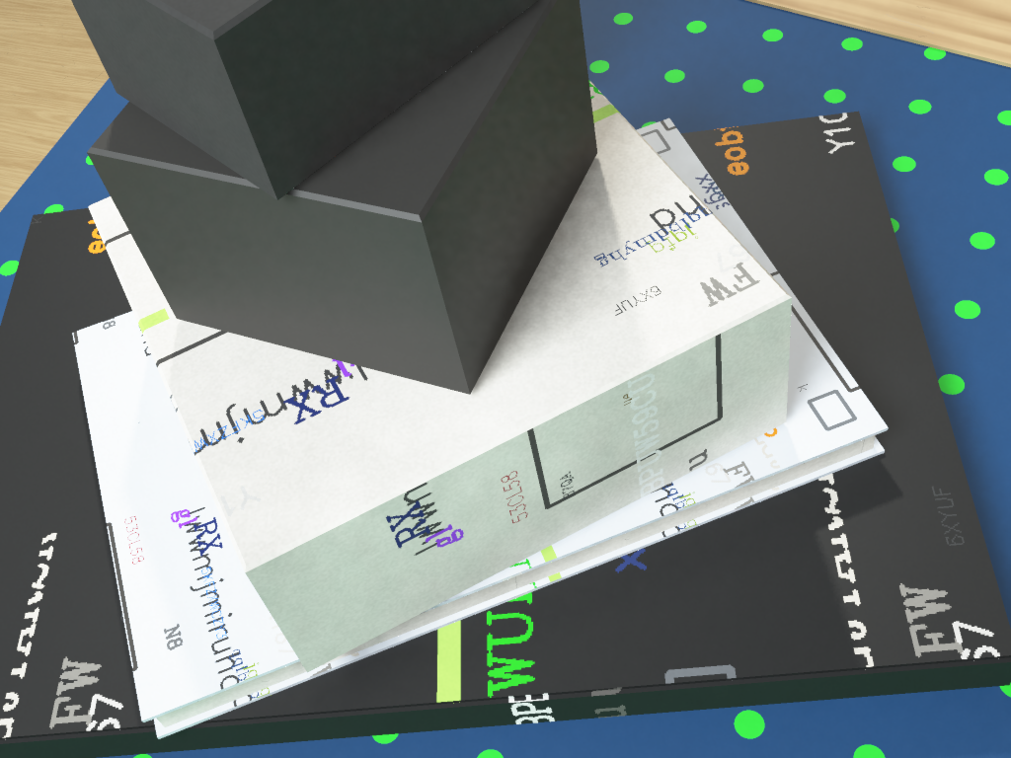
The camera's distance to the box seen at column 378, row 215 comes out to 21.5 cm.
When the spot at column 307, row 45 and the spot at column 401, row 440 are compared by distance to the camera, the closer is the spot at column 307, row 45.
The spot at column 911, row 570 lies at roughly 27.2 cm from the camera.
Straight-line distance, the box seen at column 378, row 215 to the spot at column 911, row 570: 14.1 cm.
